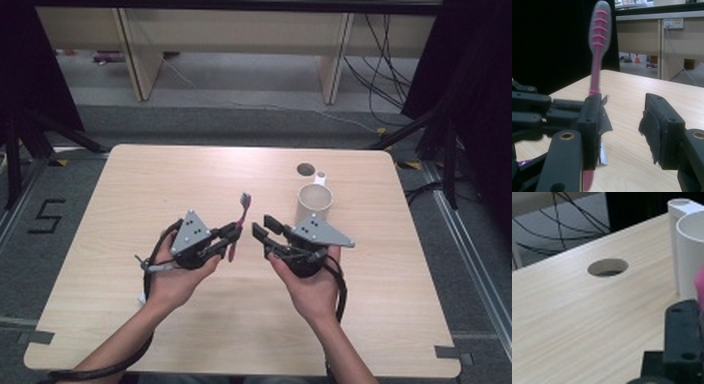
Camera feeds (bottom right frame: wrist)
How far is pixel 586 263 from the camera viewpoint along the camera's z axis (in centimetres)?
48.8

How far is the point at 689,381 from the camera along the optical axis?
69 millimetres

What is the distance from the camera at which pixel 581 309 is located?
39.2 centimetres

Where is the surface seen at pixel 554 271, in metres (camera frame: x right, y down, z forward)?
(-0.063, -0.019, 0.476)

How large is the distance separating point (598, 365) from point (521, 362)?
67mm

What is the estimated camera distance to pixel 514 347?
35.3 centimetres

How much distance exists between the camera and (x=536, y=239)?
2269 mm

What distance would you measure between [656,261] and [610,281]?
0.071 m

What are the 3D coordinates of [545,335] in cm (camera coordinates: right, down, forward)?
(-5.6, 4.4, 36.3)

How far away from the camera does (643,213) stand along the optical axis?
5.131 ft

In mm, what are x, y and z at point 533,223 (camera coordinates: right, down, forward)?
(-429, -382, 2380)

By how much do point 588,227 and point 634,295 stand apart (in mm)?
2014

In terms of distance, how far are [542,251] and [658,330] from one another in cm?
186.2

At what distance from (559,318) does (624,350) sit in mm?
89

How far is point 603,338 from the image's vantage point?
0.344 metres

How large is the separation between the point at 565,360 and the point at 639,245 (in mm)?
238

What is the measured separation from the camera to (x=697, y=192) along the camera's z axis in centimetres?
132.4

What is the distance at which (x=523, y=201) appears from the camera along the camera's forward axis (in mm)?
1697
